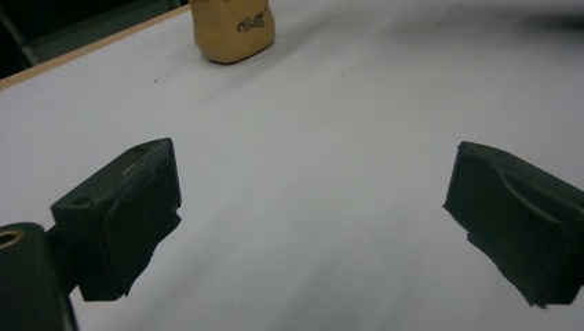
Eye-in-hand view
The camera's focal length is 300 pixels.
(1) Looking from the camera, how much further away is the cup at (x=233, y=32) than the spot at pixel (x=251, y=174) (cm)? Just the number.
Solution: 8.8
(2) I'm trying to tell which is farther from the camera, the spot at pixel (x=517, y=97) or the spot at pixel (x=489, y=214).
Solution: spot at pixel (x=517, y=97)
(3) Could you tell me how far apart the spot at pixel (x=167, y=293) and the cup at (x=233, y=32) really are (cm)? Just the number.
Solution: 23.0
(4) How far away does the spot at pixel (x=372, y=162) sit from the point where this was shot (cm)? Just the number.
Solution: 18.6
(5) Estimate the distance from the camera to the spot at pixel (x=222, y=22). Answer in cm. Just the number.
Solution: 27.1
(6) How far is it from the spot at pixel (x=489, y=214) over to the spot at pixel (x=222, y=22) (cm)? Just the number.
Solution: 26.7
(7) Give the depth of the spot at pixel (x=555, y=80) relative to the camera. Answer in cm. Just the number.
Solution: 22.8
